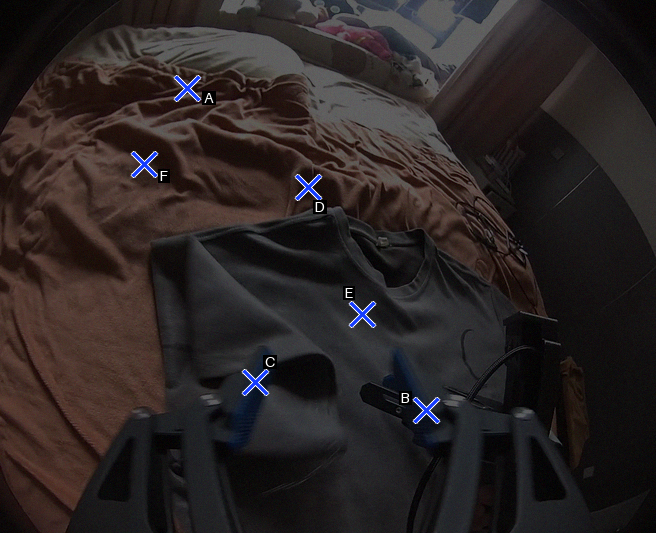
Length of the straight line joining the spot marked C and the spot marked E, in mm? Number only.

220

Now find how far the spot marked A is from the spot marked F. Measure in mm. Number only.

254

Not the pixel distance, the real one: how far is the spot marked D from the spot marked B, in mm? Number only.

317

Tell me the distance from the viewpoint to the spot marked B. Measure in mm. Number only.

70

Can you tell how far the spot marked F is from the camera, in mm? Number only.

228

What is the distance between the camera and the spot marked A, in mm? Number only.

323

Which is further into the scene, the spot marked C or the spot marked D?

spot marked D

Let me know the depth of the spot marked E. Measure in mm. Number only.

295

